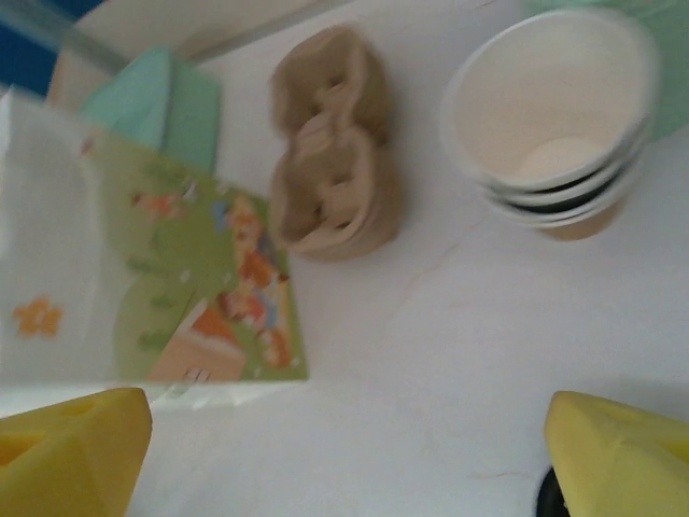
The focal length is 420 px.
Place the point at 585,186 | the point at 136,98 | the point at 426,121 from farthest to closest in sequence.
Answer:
the point at 136,98, the point at 426,121, the point at 585,186

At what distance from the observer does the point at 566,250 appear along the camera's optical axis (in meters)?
0.315

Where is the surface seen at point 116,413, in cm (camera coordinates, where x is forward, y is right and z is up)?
(8.2, -4.4, -3.0)

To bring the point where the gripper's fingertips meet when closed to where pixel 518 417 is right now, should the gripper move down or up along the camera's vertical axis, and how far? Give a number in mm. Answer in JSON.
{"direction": "down", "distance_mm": 83}

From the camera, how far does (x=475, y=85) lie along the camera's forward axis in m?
0.225

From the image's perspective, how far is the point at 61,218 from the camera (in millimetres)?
282

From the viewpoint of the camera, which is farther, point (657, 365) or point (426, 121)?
point (426, 121)

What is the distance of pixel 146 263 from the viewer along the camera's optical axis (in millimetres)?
322

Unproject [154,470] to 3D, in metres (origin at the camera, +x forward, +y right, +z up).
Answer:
(0.527, -0.236, -0.266)

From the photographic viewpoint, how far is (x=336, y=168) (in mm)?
379

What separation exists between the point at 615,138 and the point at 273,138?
413mm

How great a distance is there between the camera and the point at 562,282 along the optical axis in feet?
1.023

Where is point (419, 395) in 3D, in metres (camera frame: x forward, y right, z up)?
(0.355, 0.065, -0.115)

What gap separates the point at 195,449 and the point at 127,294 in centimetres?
27.9

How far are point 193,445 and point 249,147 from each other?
1.239 ft

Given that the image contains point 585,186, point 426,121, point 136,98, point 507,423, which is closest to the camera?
point 585,186

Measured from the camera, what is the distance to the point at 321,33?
0.396 m

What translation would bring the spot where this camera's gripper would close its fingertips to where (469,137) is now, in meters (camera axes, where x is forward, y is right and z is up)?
(0.131, 0.067, 0.098)

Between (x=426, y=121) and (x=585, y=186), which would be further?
(x=426, y=121)

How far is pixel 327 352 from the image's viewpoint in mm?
418

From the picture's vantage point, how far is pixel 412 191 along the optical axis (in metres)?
0.402

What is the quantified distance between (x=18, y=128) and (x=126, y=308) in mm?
141

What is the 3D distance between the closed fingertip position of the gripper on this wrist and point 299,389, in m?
0.351

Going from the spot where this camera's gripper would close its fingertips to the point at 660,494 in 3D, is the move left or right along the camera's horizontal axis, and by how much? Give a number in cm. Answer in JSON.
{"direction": "right", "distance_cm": 4.6}

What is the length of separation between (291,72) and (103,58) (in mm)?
519

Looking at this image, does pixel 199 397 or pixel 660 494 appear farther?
pixel 199 397

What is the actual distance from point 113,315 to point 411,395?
0.240 m
